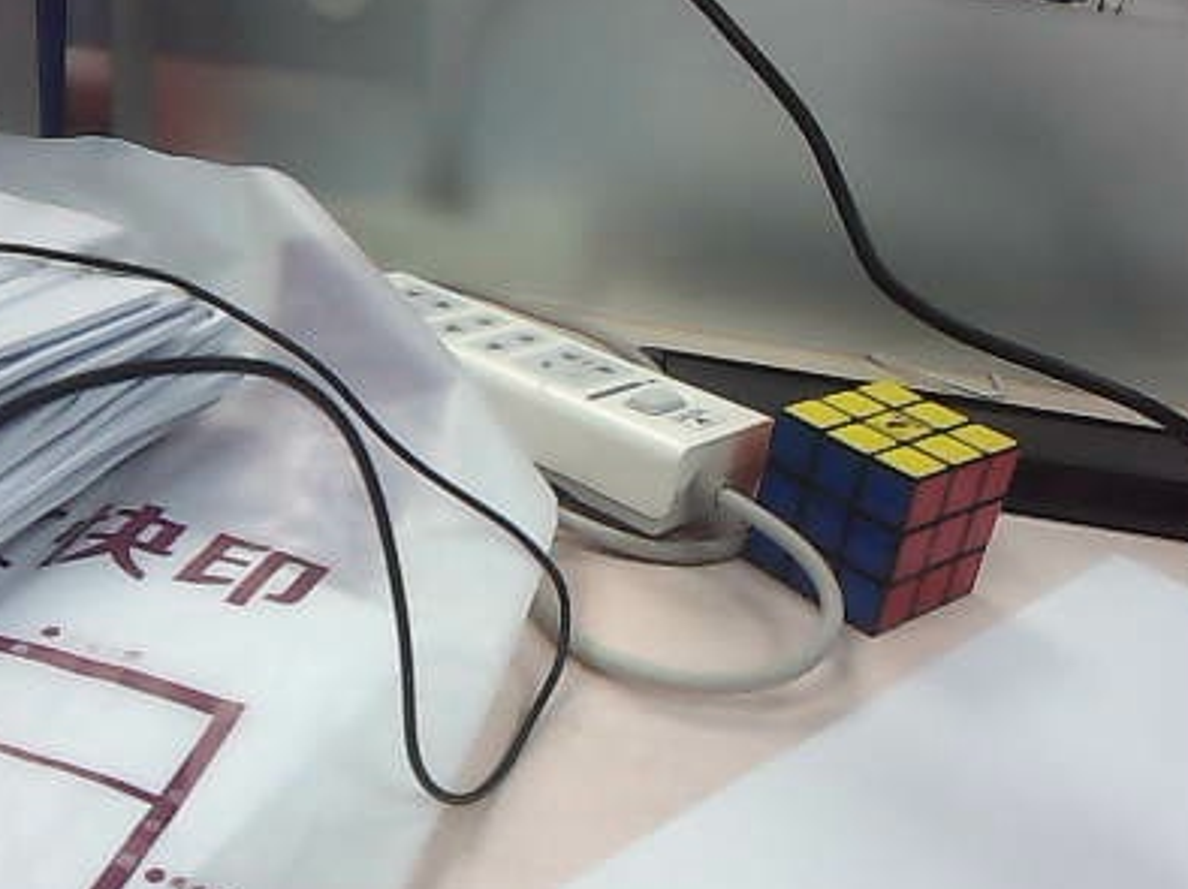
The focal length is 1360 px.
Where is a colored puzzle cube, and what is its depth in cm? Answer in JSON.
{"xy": [881, 471], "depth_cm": 42.3}
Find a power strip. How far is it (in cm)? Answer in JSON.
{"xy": [646, 447], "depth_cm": 44.9}
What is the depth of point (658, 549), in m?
0.464
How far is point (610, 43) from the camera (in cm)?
60.5
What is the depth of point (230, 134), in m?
0.647
